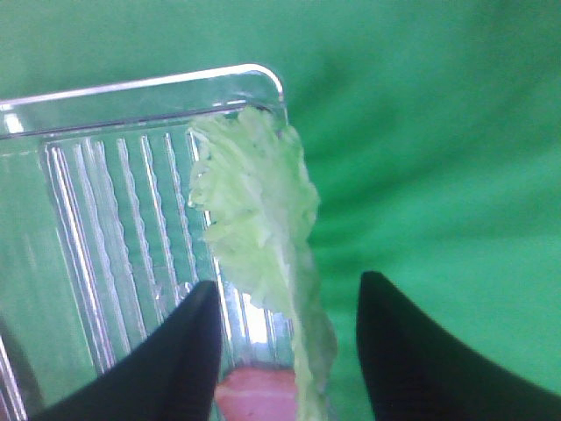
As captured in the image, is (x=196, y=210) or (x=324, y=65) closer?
(x=324, y=65)

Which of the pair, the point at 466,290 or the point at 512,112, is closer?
the point at 512,112

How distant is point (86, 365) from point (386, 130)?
19.3cm

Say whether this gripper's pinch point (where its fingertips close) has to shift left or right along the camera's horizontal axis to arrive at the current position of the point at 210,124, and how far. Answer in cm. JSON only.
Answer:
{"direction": "left", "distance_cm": 2.3}

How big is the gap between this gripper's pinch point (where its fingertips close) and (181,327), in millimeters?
36

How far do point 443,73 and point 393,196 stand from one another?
53mm

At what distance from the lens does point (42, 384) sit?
241mm

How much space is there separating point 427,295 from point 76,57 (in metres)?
0.186

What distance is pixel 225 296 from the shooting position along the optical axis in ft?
0.682

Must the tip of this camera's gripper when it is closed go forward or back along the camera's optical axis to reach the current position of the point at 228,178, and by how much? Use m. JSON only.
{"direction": "forward", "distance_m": 0.050}

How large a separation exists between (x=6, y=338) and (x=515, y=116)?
0.270m

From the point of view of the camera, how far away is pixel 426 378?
2.81 inches

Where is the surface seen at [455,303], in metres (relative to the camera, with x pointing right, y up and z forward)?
(0.077, -0.048, 0.194)

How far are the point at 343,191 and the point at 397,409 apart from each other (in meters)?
0.110

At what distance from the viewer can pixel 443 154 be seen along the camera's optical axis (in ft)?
0.589

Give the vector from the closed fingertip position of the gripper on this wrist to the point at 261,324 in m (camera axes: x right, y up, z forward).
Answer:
(-0.009, -0.030, 0.088)

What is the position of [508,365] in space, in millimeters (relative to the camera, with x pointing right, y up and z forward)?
(102, -76, 198)

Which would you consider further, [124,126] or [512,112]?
[124,126]

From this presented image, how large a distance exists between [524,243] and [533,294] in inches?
0.92

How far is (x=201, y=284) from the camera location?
11.4cm

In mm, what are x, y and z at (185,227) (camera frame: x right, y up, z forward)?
(-44, -15, 204)

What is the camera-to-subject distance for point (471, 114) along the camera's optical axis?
17.4 cm

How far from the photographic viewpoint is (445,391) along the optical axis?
67mm

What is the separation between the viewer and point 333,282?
202 millimetres

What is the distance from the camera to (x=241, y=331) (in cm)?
21.1
